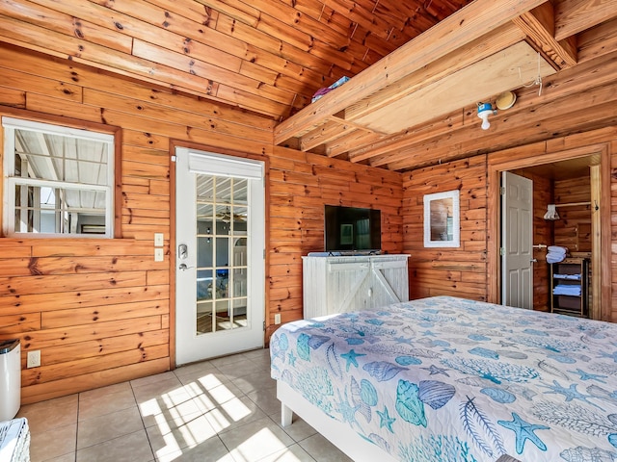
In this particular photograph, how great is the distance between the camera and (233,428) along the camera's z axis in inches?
77.2

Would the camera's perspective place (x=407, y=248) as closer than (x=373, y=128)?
No

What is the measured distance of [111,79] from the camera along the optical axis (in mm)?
2680

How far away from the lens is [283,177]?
3693mm

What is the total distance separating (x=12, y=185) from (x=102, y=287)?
973 millimetres

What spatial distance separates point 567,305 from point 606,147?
2.83 metres

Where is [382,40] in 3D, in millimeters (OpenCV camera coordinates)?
(694, -1792, 3000)

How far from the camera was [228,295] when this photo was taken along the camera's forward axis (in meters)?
3.31

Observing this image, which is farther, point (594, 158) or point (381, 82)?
point (594, 158)

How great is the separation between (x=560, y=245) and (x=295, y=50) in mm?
5275

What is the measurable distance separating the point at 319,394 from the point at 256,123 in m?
2.83

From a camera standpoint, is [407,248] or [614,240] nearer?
[614,240]

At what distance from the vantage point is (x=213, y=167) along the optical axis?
124 inches

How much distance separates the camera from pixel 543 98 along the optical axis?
7.98 feet

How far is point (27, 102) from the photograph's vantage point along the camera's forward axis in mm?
2371

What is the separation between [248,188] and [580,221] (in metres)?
5.25

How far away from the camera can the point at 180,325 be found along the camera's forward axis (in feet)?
9.75

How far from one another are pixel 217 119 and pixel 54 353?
7.98ft

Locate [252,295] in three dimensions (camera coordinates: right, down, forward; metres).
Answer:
(-0.60, 0.69, 3.42)

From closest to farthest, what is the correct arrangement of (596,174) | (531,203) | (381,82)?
(381,82) < (596,174) < (531,203)

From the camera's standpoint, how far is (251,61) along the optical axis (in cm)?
283

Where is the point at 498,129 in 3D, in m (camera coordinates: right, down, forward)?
(1.85, -0.99, 3.10)

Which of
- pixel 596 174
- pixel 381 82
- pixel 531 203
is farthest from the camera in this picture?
pixel 531 203
